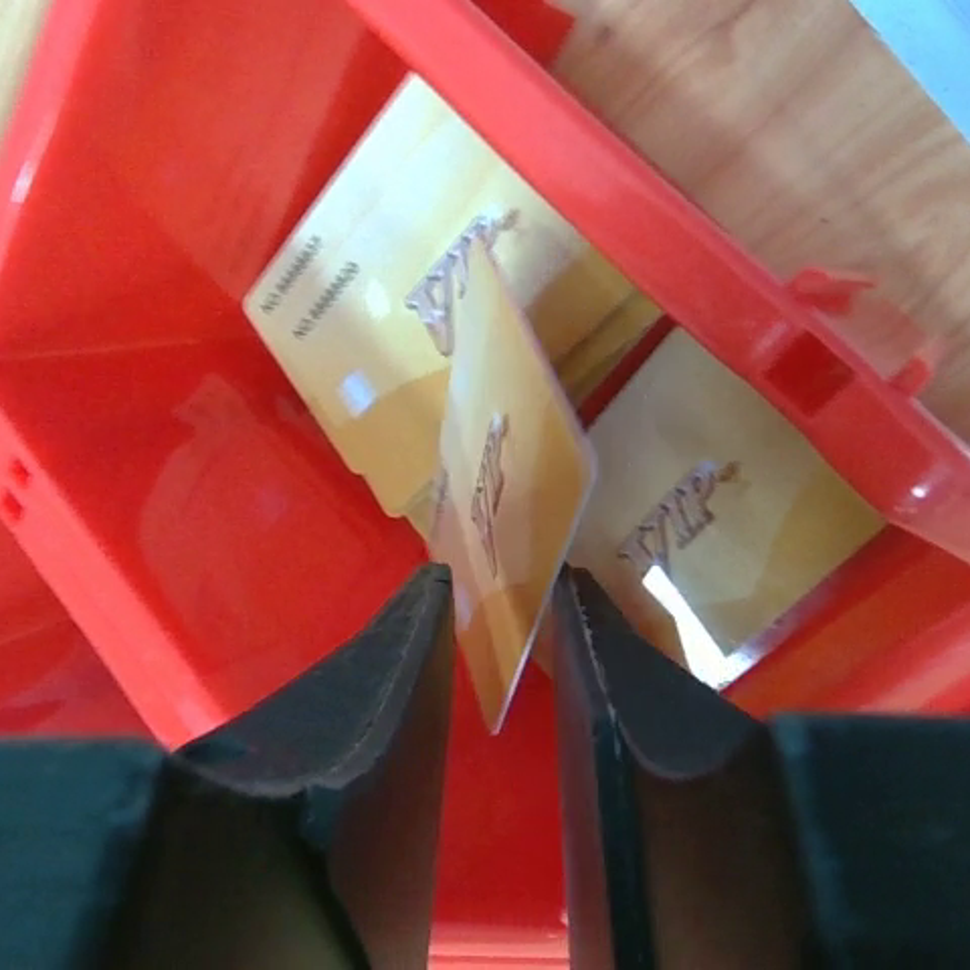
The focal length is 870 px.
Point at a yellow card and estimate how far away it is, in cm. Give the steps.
Position in the image: (726, 520)
Edge pixels: (601, 417), (795, 603)
Span in pixels = √((795 - 601)² + (603 - 417)²) = 269 px
Real span ≈ 5.1 cm
Depth = focal length · real span / span in pixels = 870 · 5.1 / 269 = 16.5 cm
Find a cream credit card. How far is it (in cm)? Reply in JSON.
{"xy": [350, 298], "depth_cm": 19.5}
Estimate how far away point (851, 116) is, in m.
0.150
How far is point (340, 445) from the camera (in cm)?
20.5
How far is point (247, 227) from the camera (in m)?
0.190
